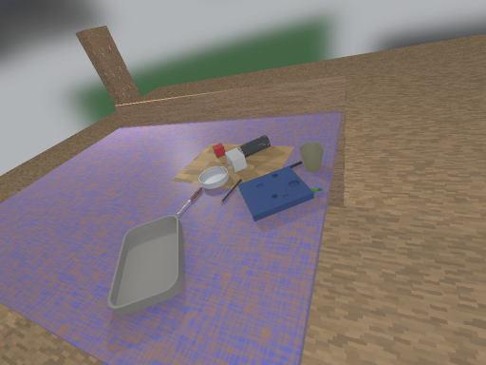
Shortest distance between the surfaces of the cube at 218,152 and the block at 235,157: 75 mm
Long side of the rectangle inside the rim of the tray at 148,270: 252 mm
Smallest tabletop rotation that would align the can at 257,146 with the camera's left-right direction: 26 deg
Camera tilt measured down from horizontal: 35 deg
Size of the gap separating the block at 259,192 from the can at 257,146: 170 mm
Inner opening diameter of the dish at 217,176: 107 mm
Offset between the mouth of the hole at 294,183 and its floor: 10 mm
